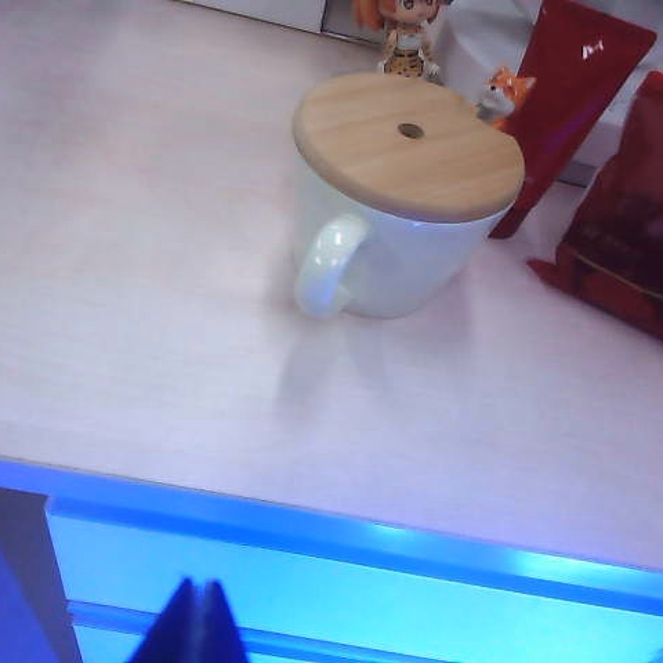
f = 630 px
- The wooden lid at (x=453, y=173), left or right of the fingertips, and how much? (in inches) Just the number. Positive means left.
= -3.4
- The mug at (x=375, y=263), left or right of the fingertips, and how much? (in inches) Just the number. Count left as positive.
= -2.2
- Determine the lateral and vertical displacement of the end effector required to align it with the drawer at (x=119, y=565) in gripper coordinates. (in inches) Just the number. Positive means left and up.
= [+2.6, -7.4]
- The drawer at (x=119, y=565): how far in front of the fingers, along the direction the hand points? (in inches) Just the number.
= 6.5
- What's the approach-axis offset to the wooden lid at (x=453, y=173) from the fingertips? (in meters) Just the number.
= 0.197
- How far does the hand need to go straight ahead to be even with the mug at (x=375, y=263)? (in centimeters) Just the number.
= 18.9
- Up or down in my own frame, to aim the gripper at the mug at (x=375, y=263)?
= down
